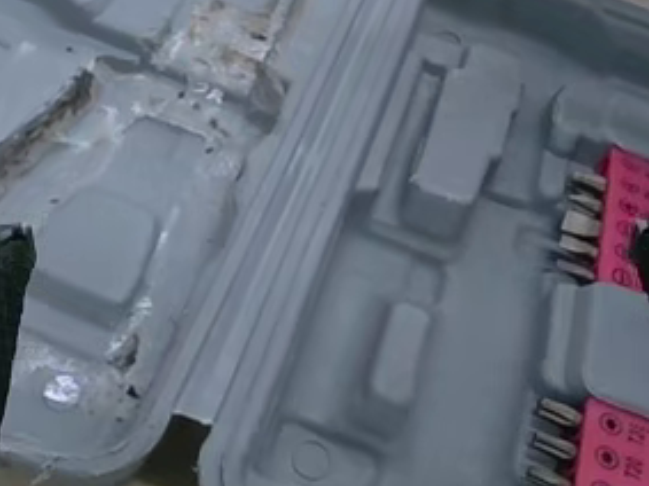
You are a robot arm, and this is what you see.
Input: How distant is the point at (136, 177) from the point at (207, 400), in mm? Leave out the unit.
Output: 65
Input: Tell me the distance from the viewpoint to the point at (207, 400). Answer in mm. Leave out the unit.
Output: 175
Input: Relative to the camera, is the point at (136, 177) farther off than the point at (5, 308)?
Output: Yes
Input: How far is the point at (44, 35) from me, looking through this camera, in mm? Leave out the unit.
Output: 234
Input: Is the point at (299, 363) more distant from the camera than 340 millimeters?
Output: No
